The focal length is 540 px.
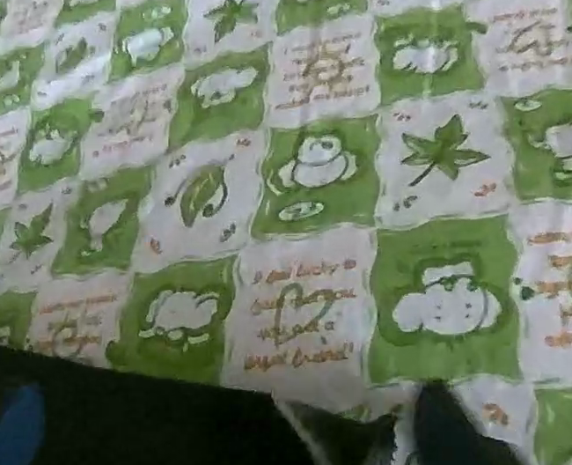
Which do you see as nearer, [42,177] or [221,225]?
[221,225]

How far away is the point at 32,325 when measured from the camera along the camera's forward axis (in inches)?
7.10

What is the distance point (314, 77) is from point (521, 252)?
100mm

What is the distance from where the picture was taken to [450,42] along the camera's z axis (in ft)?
0.603

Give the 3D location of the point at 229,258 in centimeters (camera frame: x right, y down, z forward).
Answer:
(-1.7, 0.8, 16.6)

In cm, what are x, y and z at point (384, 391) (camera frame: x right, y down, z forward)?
(2.5, 4.0, 13.1)

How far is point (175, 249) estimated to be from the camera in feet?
0.572

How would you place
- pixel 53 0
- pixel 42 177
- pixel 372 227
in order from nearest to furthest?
pixel 372 227 → pixel 42 177 → pixel 53 0

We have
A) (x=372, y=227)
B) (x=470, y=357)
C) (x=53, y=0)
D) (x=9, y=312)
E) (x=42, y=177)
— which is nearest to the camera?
(x=470, y=357)

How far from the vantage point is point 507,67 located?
0.171 metres

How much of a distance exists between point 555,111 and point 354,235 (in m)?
0.079

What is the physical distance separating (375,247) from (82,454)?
101mm

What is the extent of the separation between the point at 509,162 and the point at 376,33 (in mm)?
76

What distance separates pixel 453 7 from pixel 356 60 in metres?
0.046

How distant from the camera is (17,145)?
0.759 feet

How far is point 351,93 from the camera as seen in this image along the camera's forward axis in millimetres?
186

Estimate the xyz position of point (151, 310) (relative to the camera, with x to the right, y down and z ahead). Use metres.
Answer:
(-0.042, 0.025, 0.166)

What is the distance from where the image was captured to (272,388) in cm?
14.0

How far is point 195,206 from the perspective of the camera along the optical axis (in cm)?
18.1

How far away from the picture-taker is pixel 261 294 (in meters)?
0.156

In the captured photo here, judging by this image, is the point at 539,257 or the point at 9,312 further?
the point at 9,312

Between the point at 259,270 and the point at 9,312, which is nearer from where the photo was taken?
the point at 259,270

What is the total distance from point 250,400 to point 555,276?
8.8 cm
